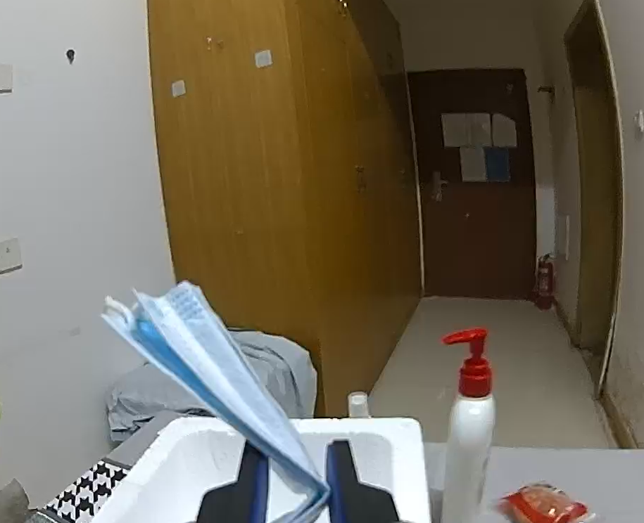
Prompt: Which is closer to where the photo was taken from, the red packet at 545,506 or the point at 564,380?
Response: the red packet at 545,506

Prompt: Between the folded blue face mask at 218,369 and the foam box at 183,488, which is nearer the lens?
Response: the folded blue face mask

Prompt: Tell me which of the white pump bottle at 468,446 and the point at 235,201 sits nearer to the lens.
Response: the white pump bottle at 468,446

